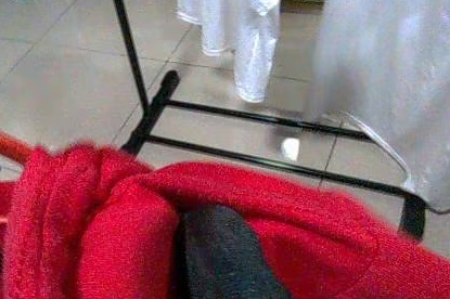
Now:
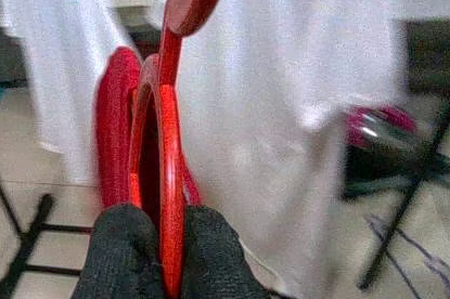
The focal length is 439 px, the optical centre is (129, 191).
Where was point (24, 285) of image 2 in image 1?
[145, 153]
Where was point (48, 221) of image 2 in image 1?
[171, 97]
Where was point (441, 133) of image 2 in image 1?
out of view
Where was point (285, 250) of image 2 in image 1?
[426, 145]
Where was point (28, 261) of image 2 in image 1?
[150, 132]
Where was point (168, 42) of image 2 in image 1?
on the gripper
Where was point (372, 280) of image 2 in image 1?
out of view
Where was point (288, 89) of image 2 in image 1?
out of view
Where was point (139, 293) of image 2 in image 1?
on the gripper
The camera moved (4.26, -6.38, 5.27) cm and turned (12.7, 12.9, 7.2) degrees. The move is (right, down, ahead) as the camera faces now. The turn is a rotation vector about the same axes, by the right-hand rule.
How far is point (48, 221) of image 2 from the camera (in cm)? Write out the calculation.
Same point in image 1: (171, 97)
Lens distortion: small
Corrected for the turn = (171, 97) rotated by (-12.7, -12.9, -7.2) degrees = (66, 197)
Shift in y = 197 - 221 = -24 px
Pixels from centre = 197 - 191 = 6 px
Depth = (focal length * move down - pixels from centre * move ahead) / shift = (439 * (-6.38) - 6 * 5.27) / (-24) = (-2800.82 - 31.62) / (-24) = -2832.44 / (-24) = 118.0 cm
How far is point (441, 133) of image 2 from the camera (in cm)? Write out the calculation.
Same point in image 1: out of view, so can't triangulate
Depth by eye ~ 59.9 cm
